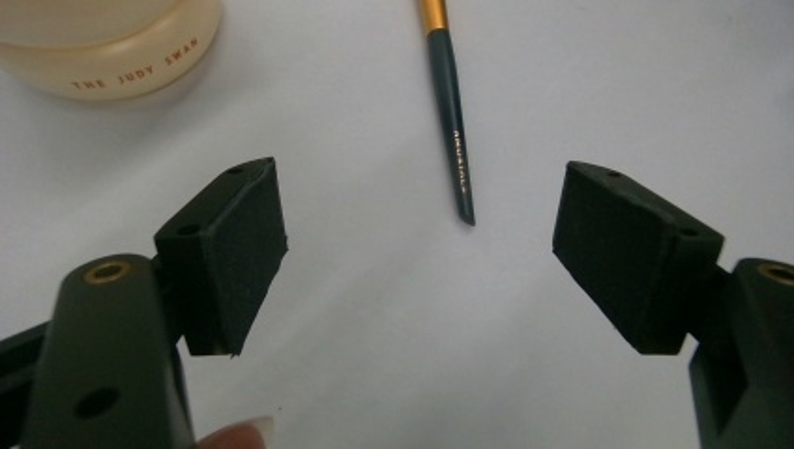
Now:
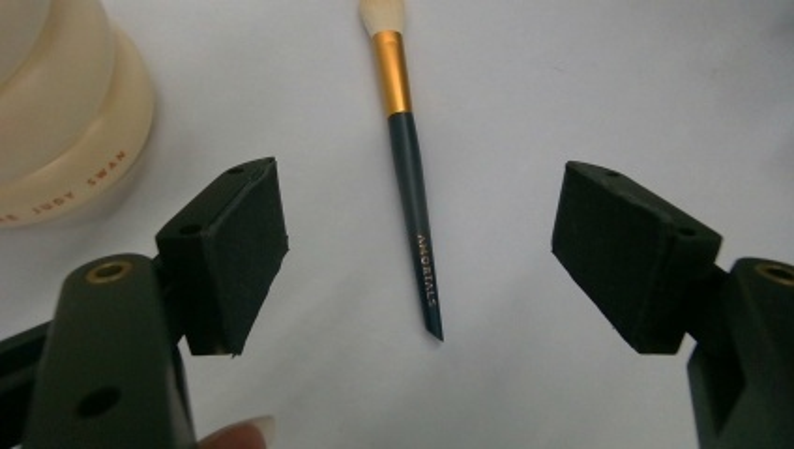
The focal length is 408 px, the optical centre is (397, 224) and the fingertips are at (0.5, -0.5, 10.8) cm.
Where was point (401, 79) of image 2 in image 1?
[439, 1]
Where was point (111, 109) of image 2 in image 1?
[183, 6]
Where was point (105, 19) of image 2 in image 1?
out of view
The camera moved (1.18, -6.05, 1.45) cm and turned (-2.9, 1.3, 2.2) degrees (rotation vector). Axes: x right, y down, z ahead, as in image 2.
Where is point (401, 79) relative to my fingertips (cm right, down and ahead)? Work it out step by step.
Same point in image 1: (439, 1)
Lens distortion: small
Without the rotation = (439, 1) rotated by (2.9, -1.3, -2.2) degrees = (422, -27)
Disparity in y = -27 - 79 = -106 px
Pixels from centre = -27 - 224 = -251 px
Depth = (focal length * move down - pixels from centre * move ahead) / disparity = (408 * (-6.05) - (-251) * 1.45) / (-106) = (-2468.4 - (-363.95)) / (-106) = -2104.45 / (-106) = 19.9 cm
Right of the camera = (x - centre x) * depth / focal length = (401 - 397) * 19.9 / 408 = 0.2 cm
Down from the camera = (y - centre y) * depth / focal length = (79 - 224) * 19.9 / 408 = -7.1 cm
Offset = (right, down, depth) - fingertips = (0.2, -7.1, 19.9) - (0.5, -0.5, 10.8) = (-0.3, -6.6, 9.1) cm
Would the fingertips close on that exact spot? no
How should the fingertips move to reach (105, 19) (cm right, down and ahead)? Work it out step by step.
Same point in image 1: out of view, so can't triangulate
Depth by eye ~ 14.9 cm
Right of the camera ~ -10.8 cm
Down from the camera ~ -7.6 cm
Offset = (right, down, depth) - fingertips = (-10.8, -7.6, 14.9) - (0.5, -0.5, 10.8) = (-11.3, -7.1, 4.1) cm
Would the fingertips close on that exact spot? no
